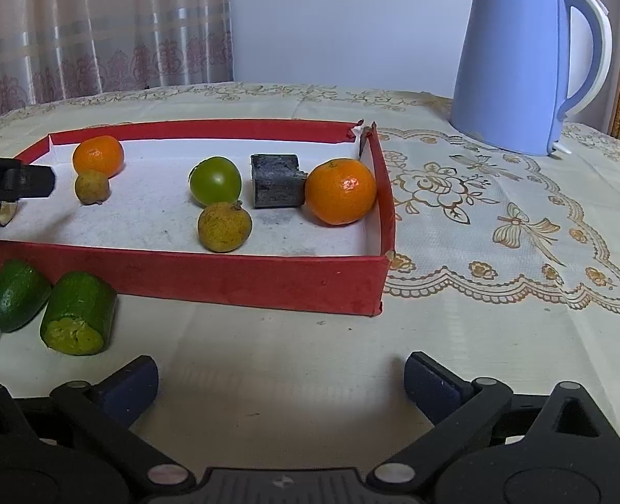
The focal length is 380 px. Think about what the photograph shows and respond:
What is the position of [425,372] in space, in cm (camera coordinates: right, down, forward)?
(3.8, 3.8, 11.7)

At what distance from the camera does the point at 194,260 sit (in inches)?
6.43

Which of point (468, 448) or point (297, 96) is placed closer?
point (468, 448)

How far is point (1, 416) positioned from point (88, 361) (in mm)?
97

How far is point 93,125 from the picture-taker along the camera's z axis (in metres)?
0.458

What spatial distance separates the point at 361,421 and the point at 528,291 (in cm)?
13.5

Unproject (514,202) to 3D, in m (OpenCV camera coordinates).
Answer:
(0.174, -0.043, 0.295)

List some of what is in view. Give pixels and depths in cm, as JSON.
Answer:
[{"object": "cloth-covered counter", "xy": [492, 286], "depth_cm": 20.8}, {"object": "blue kettle", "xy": [518, 64], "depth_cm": 37.0}, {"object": "red tray", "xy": [182, 276], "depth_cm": 17.2}]

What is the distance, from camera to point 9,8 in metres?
0.593

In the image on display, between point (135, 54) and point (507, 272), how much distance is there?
1160mm

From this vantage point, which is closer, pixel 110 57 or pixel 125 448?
pixel 125 448

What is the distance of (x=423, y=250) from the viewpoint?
234 mm

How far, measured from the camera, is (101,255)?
16.5 cm

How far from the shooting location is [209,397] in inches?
5.66

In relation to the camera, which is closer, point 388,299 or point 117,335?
point 117,335

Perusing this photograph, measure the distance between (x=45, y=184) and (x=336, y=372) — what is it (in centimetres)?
18.1

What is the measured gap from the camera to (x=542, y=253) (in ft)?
0.776

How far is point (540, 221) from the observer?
10.77 inches
